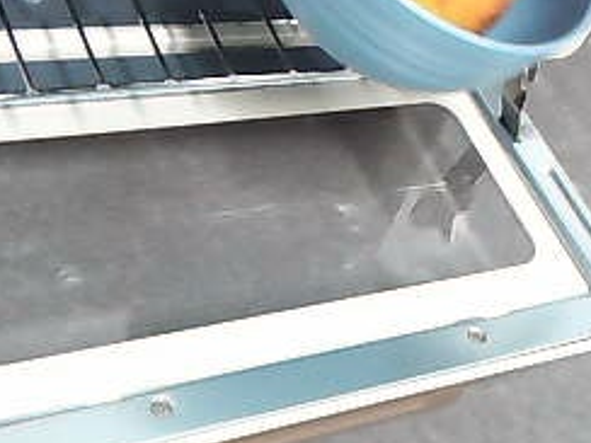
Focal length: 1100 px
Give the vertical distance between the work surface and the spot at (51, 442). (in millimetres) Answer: 43 mm
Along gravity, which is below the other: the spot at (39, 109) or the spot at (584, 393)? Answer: the spot at (584, 393)
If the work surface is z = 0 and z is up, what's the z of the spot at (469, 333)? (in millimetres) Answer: 40 mm
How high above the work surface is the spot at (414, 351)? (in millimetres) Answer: 41 mm
